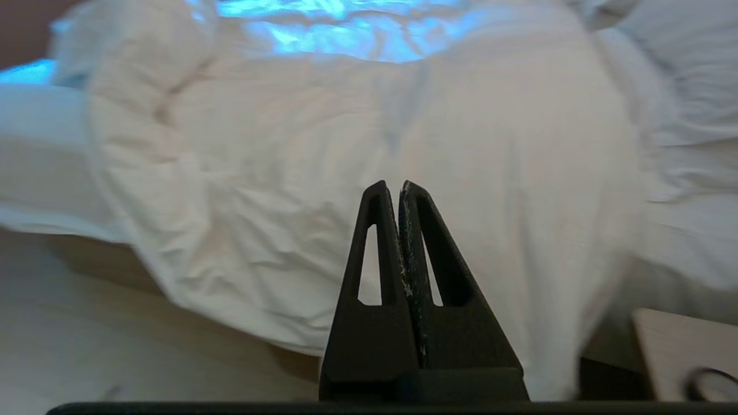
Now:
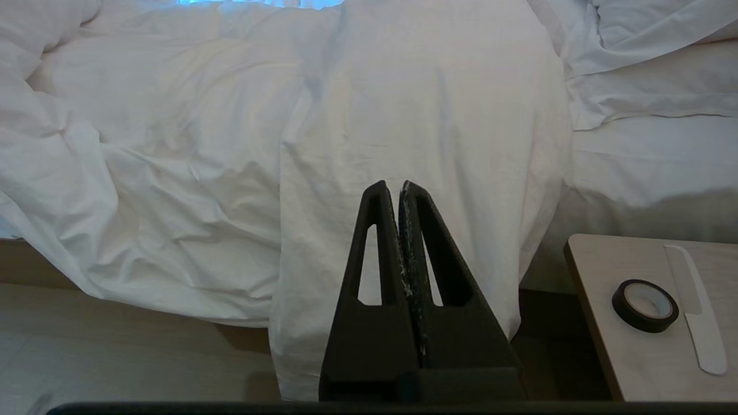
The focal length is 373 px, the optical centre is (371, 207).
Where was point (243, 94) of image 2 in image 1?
[326, 139]
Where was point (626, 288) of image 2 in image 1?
[700, 376]
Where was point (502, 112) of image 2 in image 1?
[571, 178]
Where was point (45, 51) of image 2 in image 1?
[170, 91]
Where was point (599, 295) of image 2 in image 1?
[668, 379]
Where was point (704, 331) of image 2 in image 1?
out of view
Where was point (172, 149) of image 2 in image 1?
[260, 183]
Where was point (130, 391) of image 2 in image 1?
[185, 396]
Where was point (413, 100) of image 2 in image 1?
[483, 159]
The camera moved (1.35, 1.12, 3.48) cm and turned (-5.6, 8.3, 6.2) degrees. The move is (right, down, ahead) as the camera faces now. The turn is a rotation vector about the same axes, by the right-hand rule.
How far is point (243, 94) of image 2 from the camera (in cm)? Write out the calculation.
Match in image 1: (326, 139)
Lens distortion: small
Without the rotation = (326, 139) rotated by (5.6, -8.3, -6.2) degrees = (259, 106)
Parallax in x = 259 - 243 = 16 px
Pixels from centre = 259 - 371 = -112 px
Depth = (focal length · move right - pixels from centre · move ahead) / parallax = (373 · 1.35 - (-112) · 3.48) / 16 = (503.55 - (-389.76)) / 16 = 893.31 / 16 = 55.8 cm
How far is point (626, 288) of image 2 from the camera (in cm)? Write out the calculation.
Match in image 1: (700, 376)
Lens distortion: small
Without the rotation = (700, 376) rotated by (5.6, -8.3, -6.2) degrees = (618, 290)
Parallax in x = 618 - 626 = -8 px, too small to triangulate
Depth by eye ≈ 43.2 cm
